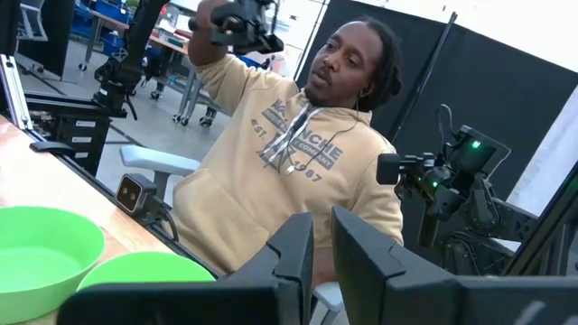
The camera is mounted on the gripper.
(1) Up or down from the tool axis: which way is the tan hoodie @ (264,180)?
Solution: You'd move down.
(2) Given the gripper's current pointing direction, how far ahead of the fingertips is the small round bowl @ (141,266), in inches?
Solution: 6 in along the approach axis.
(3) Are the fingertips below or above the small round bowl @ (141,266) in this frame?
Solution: The fingertips appear above the small round bowl @ (141,266) in the frame.
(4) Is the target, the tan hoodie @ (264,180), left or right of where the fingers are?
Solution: Confirmed: left.
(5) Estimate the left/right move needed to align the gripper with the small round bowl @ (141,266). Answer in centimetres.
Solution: Close to 17 cm to the left.
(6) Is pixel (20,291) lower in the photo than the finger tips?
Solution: Yes.
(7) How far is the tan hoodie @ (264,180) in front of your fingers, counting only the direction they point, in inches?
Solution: Roughly 16 in.
